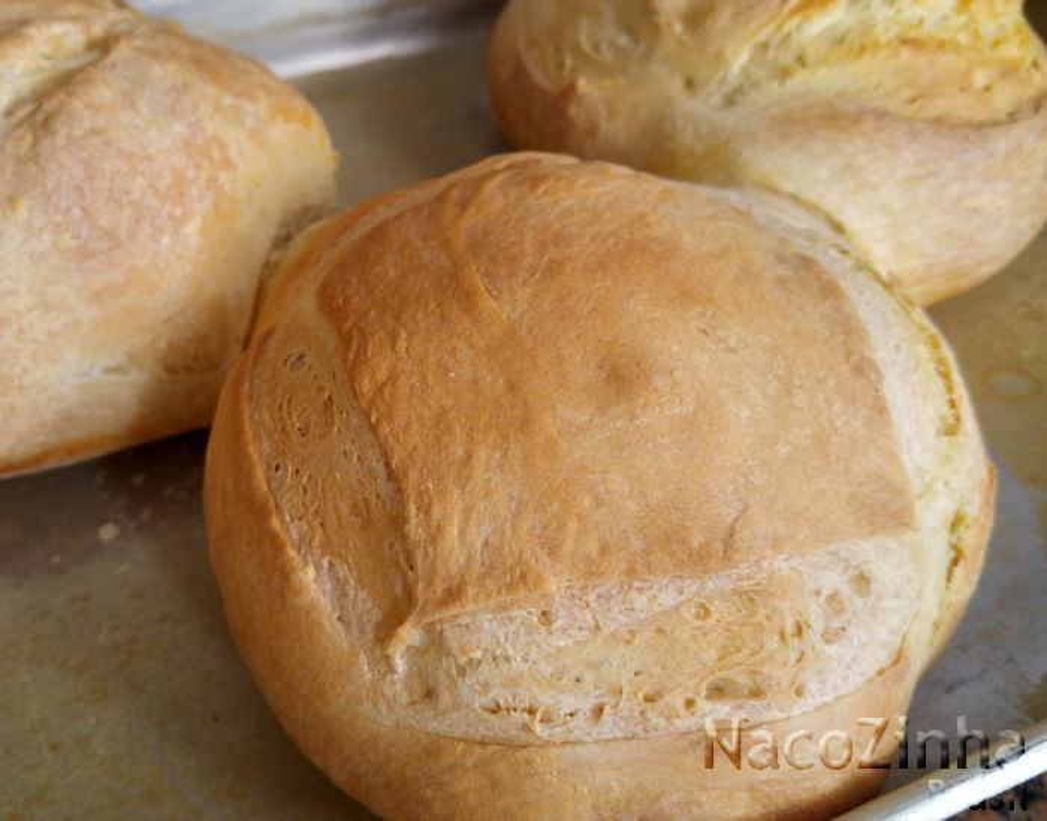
Report the depth value at the golden brown crust at (510, 634). 0.320 m
What distance separates the surface at (619, 491) from the camera? 0.319 m
Let me know the depth of the surface at (453, 310). 0.343 m
How long would a straight line from the surface at (453, 310) to the golden brown crust at (510, 634) be? 0.075 m
What's the spatial distance between the surface at (479, 477) and the surface at (619, 491)? 0.030 m
